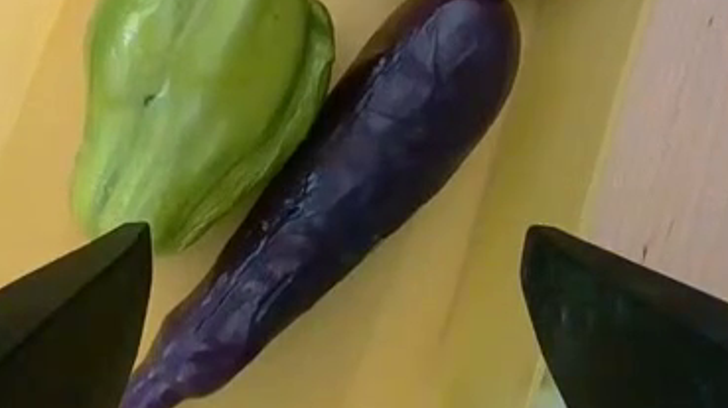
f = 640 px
- Direction check: does moving the green pepper to the long purple eggplant mean going left or right in the image?
- Right
- In the image, to move the green pepper to the long purple eggplant, is the direction down or up?
- Down
